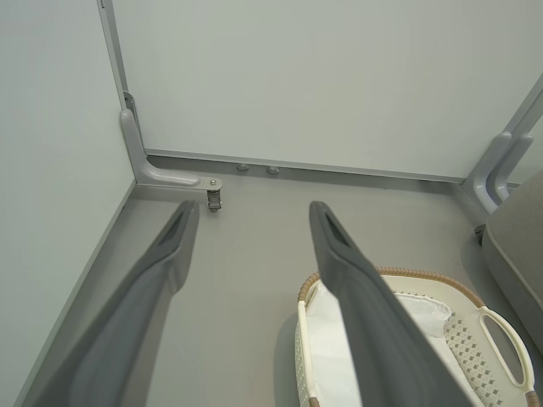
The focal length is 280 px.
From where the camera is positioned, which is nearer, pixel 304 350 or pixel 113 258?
pixel 304 350

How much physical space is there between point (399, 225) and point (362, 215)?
9.8 centimetres

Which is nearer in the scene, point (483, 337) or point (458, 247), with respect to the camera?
point (483, 337)

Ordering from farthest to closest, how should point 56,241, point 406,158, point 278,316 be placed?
point 406,158
point 278,316
point 56,241

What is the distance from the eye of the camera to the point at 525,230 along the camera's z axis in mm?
539

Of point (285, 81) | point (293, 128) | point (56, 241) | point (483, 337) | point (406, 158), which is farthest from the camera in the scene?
point (406, 158)

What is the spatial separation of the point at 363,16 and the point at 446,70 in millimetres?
231

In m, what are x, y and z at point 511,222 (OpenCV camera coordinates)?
(0.472, 0.037, 0.570)

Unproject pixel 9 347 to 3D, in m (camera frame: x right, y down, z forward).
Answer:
(-0.312, 0.174, 0.294)

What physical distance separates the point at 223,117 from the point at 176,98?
119 mm

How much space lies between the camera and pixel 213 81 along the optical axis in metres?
0.61

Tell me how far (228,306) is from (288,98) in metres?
0.47

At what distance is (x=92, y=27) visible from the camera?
0.39 m

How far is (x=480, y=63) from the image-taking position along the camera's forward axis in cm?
61.0

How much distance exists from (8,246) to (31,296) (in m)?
0.09

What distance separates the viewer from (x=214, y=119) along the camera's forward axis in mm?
669

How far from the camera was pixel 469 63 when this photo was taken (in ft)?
2.00

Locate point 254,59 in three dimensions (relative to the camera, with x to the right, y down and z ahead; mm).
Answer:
(-36, -309, 579)

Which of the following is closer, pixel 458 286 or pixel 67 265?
pixel 67 265

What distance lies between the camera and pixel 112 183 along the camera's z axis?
0.52 metres

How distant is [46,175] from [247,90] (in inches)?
17.30

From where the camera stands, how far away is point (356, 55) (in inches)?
23.07

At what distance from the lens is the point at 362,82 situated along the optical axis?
62.8cm
